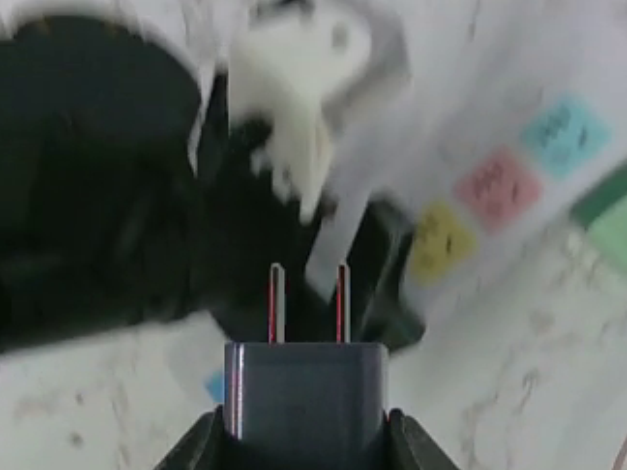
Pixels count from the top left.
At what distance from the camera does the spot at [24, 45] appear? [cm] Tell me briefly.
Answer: That's 21cm.
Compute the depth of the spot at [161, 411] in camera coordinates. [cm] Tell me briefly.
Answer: Maybe 44cm.
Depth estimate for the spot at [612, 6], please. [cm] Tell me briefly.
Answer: About 43cm.
